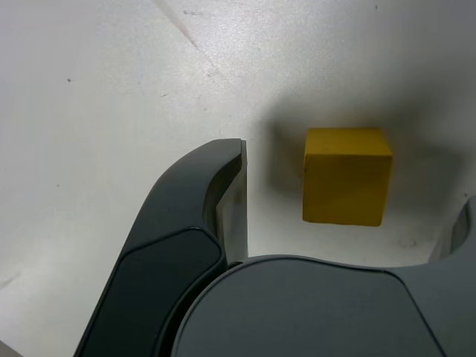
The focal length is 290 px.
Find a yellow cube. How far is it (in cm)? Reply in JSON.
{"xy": [346, 175], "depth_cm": 14.4}
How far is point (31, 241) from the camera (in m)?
0.289
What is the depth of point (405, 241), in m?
0.196
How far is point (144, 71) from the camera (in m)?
0.182
